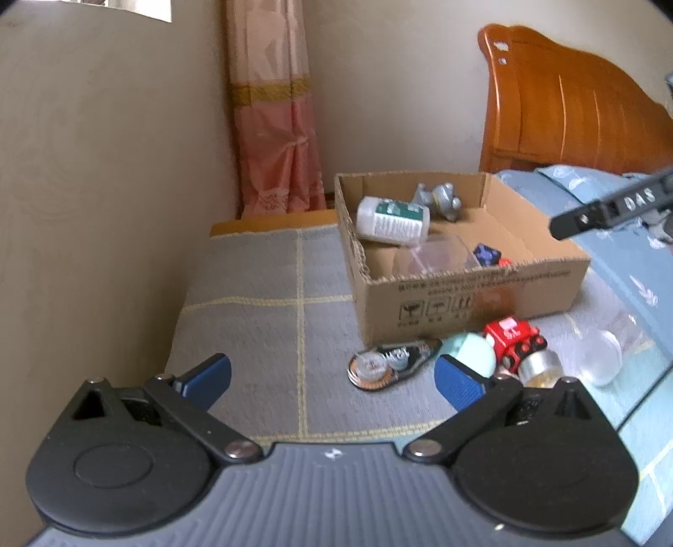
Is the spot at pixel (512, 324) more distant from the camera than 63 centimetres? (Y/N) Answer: N
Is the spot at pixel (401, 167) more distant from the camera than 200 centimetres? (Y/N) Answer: N
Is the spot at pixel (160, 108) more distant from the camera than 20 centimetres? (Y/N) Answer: Y
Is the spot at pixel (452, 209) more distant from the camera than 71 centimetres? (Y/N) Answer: N
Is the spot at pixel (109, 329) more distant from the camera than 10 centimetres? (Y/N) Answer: Y
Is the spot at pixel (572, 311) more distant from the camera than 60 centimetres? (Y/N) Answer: N
